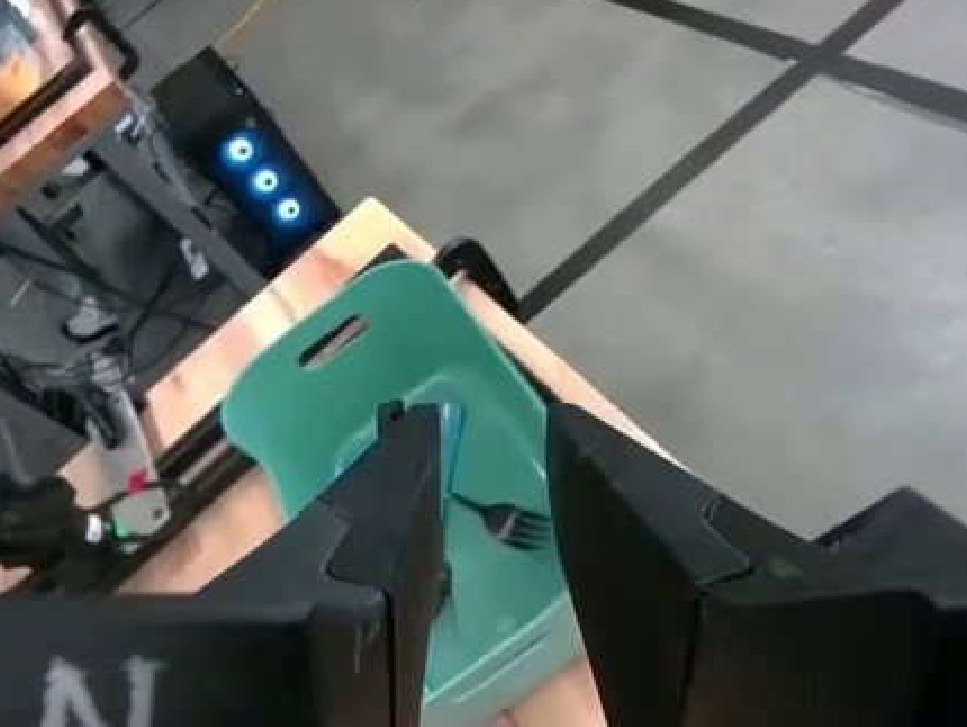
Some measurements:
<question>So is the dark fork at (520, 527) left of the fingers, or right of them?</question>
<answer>Right.</answer>
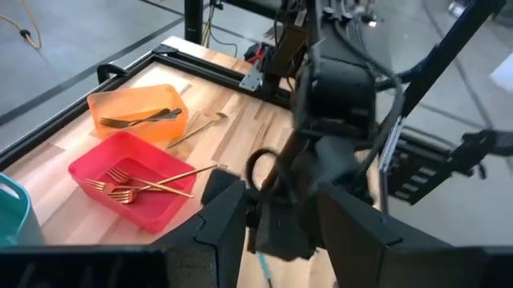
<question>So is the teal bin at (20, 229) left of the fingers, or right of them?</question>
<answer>Left.</answer>
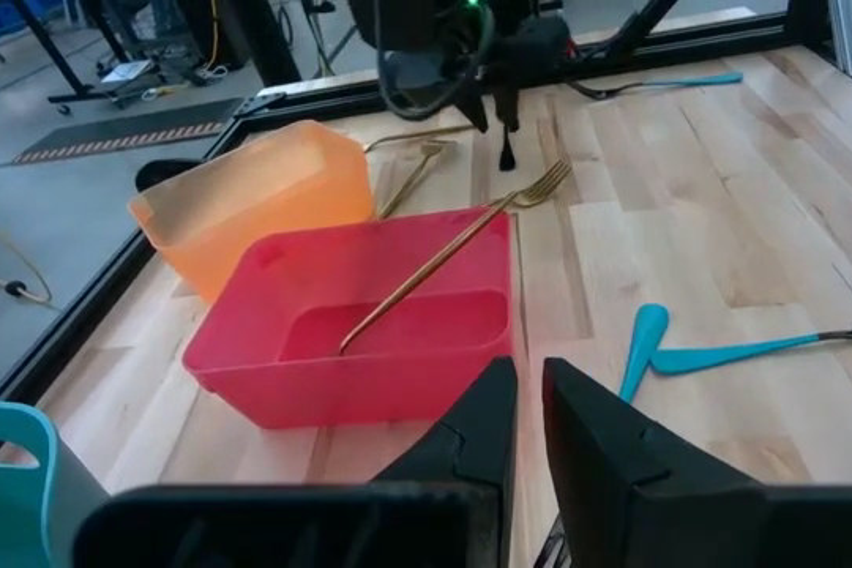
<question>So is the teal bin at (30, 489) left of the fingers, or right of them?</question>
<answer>Left.</answer>
